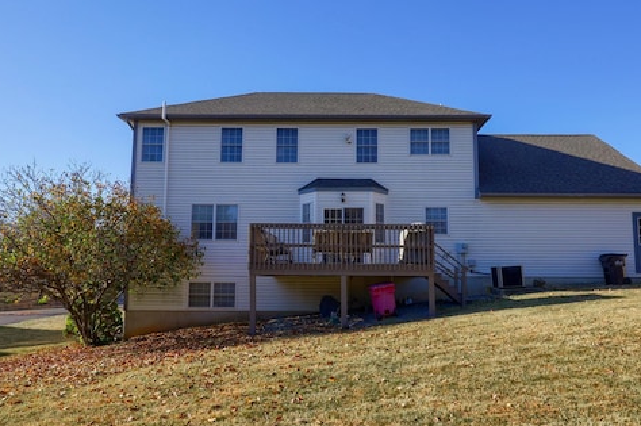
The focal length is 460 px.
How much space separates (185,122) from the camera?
600 inches

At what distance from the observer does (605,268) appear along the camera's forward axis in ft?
45.6

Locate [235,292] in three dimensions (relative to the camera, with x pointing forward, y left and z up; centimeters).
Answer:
(1477, 263, -249)

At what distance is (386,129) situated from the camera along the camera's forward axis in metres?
14.9

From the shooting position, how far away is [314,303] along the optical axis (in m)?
14.6

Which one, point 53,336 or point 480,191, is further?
point 53,336

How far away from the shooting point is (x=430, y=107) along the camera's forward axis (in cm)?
1544

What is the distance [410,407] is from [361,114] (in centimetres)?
1107

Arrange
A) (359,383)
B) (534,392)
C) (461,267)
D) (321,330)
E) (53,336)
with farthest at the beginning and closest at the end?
(53,336), (461,267), (321,330), (359,383), (534,392)

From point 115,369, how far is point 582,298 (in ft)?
33.7

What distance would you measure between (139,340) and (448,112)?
11.4 meters

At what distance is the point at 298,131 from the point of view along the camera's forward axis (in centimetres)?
1513

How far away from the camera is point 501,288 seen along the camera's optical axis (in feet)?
45.3

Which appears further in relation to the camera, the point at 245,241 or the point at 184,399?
the point at 245,241

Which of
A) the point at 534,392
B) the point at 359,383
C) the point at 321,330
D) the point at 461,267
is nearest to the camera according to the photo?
the point at 534,392

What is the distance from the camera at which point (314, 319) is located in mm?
13264

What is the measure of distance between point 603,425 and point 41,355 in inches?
493

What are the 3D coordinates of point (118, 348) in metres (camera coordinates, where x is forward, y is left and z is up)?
(11.78, 4.96, -3.32)

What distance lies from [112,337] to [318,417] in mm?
10846

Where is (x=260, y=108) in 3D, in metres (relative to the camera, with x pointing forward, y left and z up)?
(15.53, 1.99, 3.49)

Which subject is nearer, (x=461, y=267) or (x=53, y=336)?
(x=461, y=267)

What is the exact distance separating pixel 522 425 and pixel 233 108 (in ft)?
44.0

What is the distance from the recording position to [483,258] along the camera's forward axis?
14440 mm
